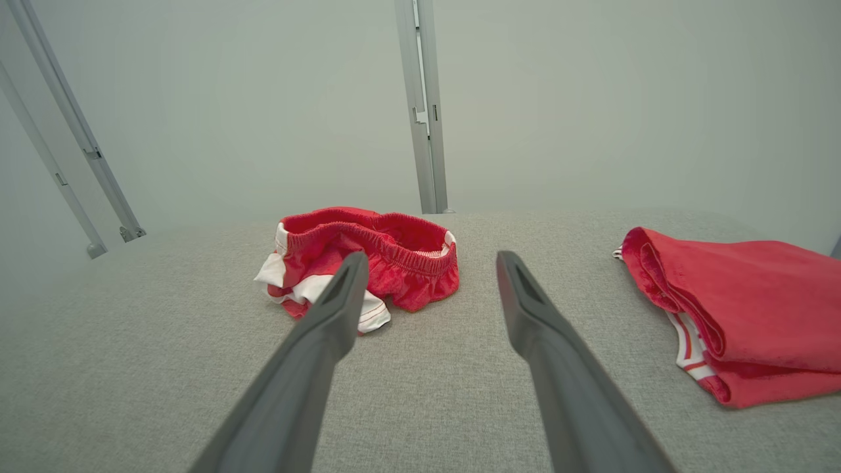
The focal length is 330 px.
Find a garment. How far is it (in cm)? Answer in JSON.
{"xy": [299, 278], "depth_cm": 29.7}
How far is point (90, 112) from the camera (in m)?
0.908
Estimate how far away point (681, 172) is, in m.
0.714
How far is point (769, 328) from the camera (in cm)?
21.9
